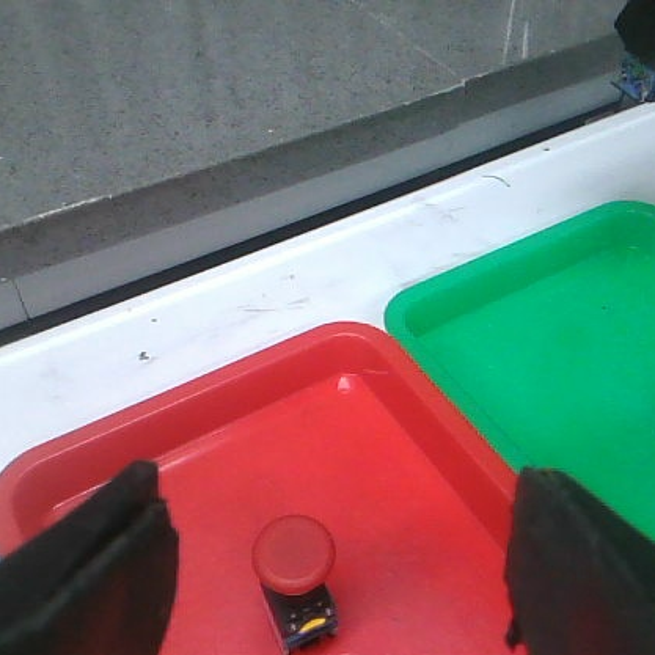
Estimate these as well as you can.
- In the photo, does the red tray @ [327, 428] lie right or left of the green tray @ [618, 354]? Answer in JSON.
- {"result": "left"}
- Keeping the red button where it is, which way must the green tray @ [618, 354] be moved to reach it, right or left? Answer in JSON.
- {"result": "left"}
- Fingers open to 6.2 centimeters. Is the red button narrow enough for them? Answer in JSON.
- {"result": true}
